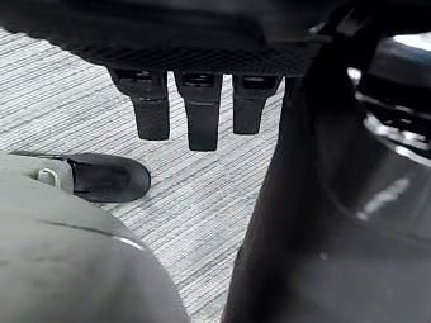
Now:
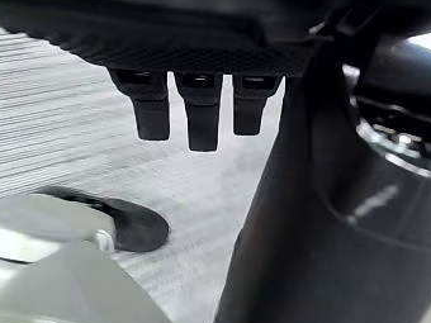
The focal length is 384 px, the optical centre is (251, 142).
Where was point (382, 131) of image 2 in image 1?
on the gripper
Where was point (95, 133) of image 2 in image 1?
[44, 95]
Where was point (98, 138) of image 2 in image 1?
[48, 100]
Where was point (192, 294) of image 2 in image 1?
[186, 232]
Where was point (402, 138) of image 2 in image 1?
on the gripper
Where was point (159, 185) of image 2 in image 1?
[126, 135]
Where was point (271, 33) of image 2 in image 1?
on the gripper
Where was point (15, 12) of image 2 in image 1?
on the gripper
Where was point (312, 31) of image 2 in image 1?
on the gripper
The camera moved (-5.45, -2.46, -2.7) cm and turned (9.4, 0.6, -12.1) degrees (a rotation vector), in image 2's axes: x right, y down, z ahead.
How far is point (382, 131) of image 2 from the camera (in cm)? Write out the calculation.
Match in image 1: it moves with the camera, so can't triangulate
Estimated depth ≈ 6.1 cm
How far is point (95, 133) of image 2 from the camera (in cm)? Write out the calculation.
Match in image 1: (44, 95)
Lens distortion: small
With the camera's turn undone = (44, 95) rotated by (-9.4, -0.6, 12.1) degrees = (50, 115)
Shift in x = 50 - 95 = -45 px
Pixels from centre = 50 - 251 = -201 px
Depth = (focal length · move right - pixels from centre · move ahead) / shift = (384 · (-5.45) - (-201) · (-2.7)) / (-45) = (-2092.8 - 542.7) / (-45) = -2635.5 / (-45) = 58.6 cm
